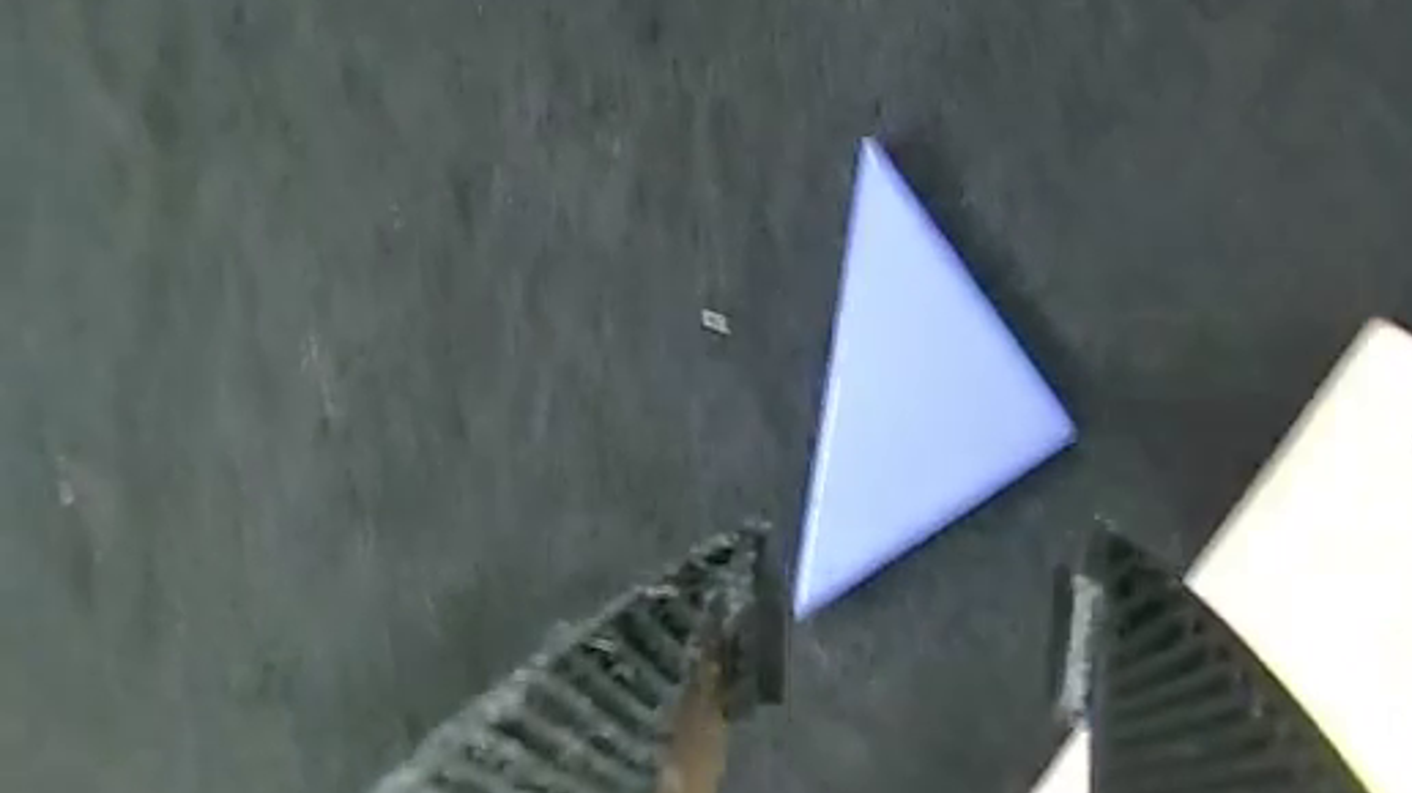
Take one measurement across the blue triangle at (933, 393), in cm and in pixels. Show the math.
Real size ≈ 3.6 cm
Endpoints: (827, 377), (1065, 413)
Apparent size = √((1065 - 827)² + (413 - 377)²) = 241 px
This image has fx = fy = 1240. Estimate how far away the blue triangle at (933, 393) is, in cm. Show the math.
Depth = focal length · real size / apparent size = 1240 · 3.6 / 241 = 18.5 cm
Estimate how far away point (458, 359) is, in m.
0.20
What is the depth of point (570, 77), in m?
0.19
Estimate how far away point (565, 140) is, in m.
0.20
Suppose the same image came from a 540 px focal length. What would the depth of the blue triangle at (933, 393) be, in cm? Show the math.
Depth = focal length · real size / apparent size = 540 · 3.6 / 241 = 8.1 cm
